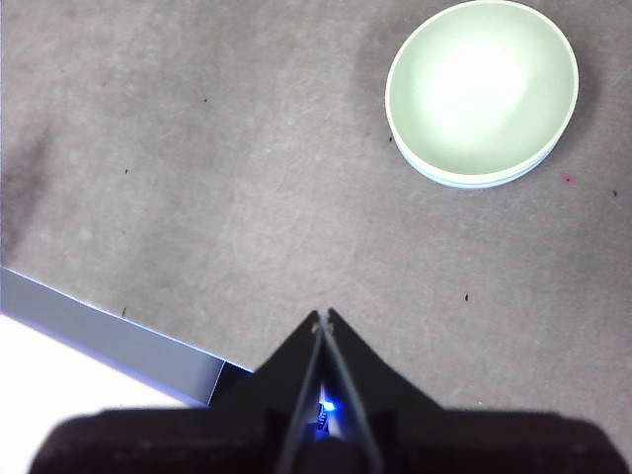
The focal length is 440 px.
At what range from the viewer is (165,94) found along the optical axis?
513mm

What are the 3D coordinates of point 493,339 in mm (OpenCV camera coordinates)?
(141, 87, 373)

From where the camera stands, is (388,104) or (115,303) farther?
(115,303)

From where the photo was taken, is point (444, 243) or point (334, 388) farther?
point (444, 243)

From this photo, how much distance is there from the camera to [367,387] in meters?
0.087

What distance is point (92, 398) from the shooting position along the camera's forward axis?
0.463 meters

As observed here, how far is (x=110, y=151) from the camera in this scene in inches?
20.47

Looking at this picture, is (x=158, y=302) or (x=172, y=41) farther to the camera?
(x=172, y=41)

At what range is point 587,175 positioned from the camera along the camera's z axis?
14.83 inches

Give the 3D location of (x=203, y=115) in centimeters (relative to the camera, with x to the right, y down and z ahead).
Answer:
(-13.2, -13.3, 49.3)

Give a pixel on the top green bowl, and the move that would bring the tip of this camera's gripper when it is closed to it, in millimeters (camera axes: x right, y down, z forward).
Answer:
[481, 90], offset (144, -158, 274)

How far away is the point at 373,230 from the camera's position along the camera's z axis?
16.51 inches

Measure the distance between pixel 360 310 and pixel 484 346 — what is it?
4.28 inches

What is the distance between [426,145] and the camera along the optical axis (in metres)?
0.395

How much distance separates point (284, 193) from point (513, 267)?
22.4cm

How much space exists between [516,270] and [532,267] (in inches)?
0.49

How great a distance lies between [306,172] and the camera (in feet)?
1.471

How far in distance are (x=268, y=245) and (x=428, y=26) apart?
0.243 metres
